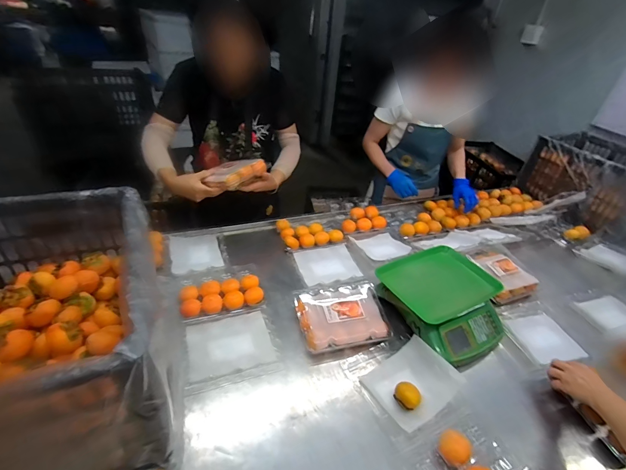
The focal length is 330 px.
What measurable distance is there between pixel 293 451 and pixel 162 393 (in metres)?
0.279

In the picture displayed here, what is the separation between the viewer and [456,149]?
1.387 meters

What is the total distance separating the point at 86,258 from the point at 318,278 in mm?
604

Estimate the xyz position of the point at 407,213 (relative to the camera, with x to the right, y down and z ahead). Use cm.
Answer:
(39.3, -8.6, 135.8)

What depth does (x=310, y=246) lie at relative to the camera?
112.2 centimetres

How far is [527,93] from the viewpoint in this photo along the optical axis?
1.903m

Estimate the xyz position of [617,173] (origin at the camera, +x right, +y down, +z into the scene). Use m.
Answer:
(1.153, -0.231, 1.239)

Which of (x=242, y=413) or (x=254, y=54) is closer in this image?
(x=242, y=413)

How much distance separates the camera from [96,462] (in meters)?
0.482

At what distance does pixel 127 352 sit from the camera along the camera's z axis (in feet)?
1.346

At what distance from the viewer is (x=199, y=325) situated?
808 mm

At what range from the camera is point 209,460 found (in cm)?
57.7

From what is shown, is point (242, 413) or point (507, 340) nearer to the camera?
point (242, 413)

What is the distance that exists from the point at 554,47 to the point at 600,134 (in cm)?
49.0

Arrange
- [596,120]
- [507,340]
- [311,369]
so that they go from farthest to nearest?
1. [596,120]
2. [507,340]
3. [311,369]

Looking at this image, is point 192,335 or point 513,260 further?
point 513,260

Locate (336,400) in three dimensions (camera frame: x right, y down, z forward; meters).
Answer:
(0.050, 0.352, 0.687)

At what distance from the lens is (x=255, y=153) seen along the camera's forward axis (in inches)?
47.08

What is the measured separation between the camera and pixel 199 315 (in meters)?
0.825

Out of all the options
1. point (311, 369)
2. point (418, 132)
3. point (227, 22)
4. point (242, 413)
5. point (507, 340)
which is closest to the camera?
point (242, 413)

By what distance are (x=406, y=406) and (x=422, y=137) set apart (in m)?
0.959

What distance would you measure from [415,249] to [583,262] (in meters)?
0.624

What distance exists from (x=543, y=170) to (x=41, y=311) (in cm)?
183.8
